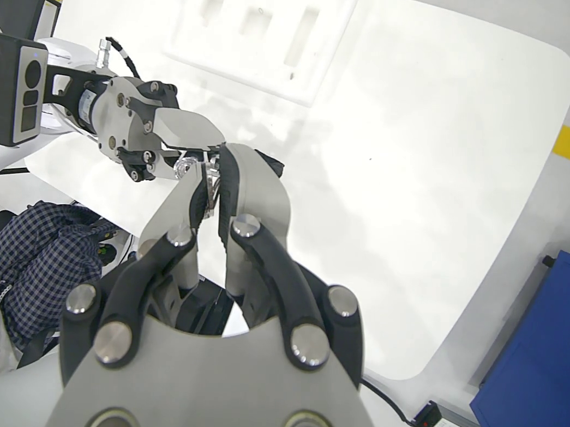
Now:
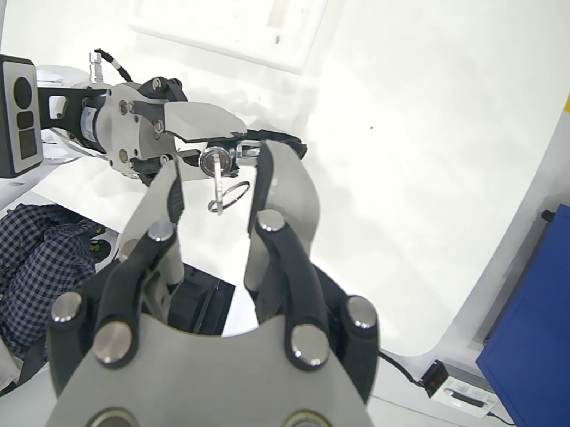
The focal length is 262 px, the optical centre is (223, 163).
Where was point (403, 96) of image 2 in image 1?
[400, 134]
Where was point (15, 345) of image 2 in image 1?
[16, 335]
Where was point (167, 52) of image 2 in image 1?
[194, 78]
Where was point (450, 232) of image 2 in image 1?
[439, 262]
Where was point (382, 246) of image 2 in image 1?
[374, 270]
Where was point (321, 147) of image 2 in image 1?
[324, 173]
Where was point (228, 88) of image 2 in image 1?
[245, 114]
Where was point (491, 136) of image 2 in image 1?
[479, 176]
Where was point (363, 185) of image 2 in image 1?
[360, 211]
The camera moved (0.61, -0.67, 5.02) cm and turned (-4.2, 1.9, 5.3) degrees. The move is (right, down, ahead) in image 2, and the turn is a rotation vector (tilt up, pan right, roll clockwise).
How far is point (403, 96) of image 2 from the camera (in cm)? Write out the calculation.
Same point in image 1: (400, 134)
Lens distortion: too large to triangulate
Depth by eye ≈ 36.3 cm
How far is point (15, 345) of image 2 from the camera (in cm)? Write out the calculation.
Same point in image 1: (16, 335)
Lens distortion: too large to triangulate
Depth by eye ≈ 72.7 cm
